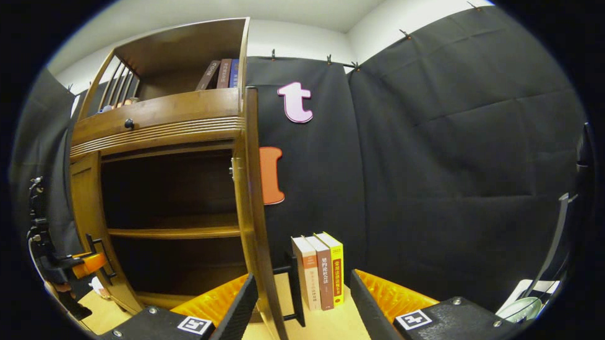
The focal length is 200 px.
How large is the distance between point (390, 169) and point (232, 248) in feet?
3.152

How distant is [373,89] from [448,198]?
2.997 ft

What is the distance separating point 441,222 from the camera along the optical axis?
0.708 m

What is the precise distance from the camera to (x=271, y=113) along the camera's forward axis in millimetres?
1081

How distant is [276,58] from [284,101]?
1.468 feet

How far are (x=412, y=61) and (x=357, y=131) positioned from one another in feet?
2.142

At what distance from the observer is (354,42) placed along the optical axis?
2.095 m

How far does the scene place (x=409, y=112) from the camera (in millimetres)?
909

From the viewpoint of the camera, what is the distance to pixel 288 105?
1119mm

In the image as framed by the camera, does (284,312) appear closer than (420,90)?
Yes

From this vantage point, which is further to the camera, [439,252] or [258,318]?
[439,252]

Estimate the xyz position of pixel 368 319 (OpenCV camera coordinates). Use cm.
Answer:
(4.1, 10.1, 8.1)

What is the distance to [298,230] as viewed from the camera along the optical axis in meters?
1.057

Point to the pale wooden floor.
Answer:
(304, 337)

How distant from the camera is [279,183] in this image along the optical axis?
1.055 m

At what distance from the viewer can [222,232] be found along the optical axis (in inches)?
16.57

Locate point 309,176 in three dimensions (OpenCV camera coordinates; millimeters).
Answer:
(40, 41, 1111)

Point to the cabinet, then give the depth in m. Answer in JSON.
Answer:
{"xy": [161, 121], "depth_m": 0.385}

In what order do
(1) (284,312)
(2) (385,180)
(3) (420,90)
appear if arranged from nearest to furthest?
1. (1) (284,312)
2. (3) (420,90)
3. (2) (385,180)
